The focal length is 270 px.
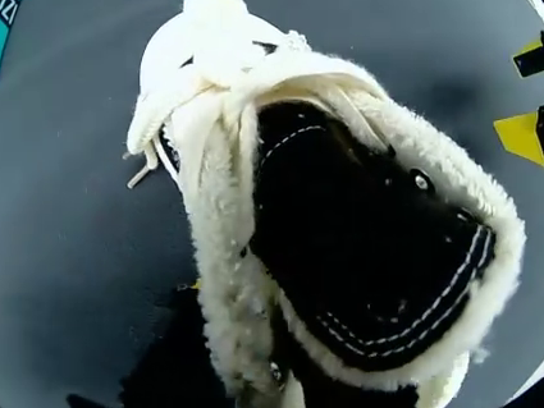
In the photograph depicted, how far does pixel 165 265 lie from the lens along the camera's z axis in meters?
0.142

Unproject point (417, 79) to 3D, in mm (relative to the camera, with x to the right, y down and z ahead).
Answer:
(109, -88, 163)

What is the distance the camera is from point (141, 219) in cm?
14.4

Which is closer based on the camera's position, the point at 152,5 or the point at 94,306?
the point at 94,306

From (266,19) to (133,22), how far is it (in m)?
0.107

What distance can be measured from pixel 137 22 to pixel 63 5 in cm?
12.5

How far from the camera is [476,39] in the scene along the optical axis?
0.175m

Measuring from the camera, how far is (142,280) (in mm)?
140

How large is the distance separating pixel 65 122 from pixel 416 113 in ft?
0.817

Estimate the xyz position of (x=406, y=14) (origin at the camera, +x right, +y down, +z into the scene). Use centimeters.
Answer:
(11.9, -15.9, 17.0)

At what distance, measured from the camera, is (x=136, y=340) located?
0.445 ft

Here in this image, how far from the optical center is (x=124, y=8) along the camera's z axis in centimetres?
15.8

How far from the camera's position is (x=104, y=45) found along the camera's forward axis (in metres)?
0.153

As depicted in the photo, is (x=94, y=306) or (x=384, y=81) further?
(x=384, y=81)

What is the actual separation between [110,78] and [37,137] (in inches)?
3.03

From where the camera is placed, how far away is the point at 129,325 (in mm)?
137

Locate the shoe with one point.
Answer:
(344,237)
